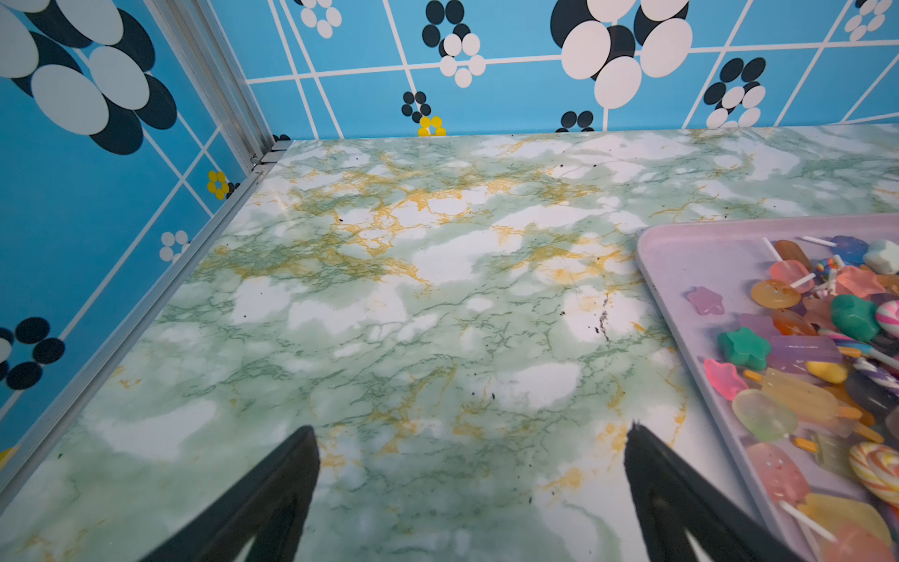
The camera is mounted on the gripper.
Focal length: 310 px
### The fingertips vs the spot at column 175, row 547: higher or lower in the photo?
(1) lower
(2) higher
2

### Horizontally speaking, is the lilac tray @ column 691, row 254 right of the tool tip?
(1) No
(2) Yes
2

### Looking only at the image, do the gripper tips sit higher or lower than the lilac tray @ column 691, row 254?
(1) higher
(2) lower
2

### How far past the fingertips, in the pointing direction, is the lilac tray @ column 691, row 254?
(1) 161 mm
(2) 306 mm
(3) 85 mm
1

